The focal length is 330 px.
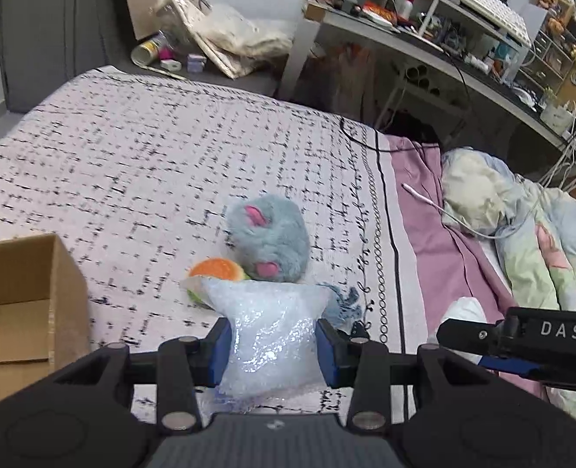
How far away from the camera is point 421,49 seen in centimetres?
56.5

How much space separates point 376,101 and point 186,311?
0.898 metres

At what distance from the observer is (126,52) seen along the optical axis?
68.9 cm

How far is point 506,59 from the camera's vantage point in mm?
788

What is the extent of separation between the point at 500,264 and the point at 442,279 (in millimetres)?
206

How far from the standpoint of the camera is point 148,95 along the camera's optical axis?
1.802 ft

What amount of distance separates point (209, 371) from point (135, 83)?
26.01 inches

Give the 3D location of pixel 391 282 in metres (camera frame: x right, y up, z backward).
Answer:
(0.134, -0.061, -0.404)

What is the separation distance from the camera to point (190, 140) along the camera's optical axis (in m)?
0.488

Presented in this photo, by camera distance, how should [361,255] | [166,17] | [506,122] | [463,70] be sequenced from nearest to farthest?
[361,255] → [463,70] → [166,17] → [506,122]

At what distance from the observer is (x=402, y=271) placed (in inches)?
16.46

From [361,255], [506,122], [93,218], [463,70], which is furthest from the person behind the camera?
[506,122]

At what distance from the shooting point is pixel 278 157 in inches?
19.92

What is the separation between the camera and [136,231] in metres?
0.348

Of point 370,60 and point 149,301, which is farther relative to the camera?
point 370,60

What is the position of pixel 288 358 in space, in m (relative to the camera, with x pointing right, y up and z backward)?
(0.000, -0.055, -0.136)

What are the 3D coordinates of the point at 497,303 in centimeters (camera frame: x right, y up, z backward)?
(34.2, -10.7, -43.9)

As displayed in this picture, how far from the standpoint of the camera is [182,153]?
1.499 ft

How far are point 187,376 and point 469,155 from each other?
68.2 centimetres

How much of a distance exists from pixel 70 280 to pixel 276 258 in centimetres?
18.5

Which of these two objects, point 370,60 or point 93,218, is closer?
point 93,218

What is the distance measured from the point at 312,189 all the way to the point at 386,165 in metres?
0.205

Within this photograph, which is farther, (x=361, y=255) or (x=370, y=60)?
(x=370, y=60)
